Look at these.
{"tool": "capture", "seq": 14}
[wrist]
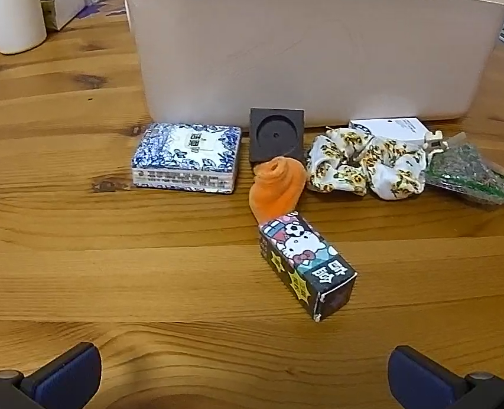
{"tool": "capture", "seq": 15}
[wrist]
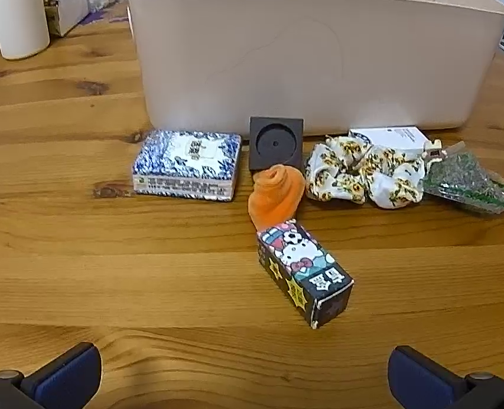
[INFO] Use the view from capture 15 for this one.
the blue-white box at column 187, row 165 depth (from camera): 0.260 m.
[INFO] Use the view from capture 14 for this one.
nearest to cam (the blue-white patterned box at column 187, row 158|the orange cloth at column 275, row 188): The orange cloth.
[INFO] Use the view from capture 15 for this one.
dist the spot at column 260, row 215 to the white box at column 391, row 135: 0.139 m.
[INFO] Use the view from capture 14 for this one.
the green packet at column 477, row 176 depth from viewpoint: 0.251 m.
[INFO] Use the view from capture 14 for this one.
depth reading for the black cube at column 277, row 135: 0.261 m.
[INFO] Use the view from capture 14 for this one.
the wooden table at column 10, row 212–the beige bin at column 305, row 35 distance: 0.214 m.
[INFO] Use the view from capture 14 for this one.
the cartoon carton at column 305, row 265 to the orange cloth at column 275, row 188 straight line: 0.044 m.
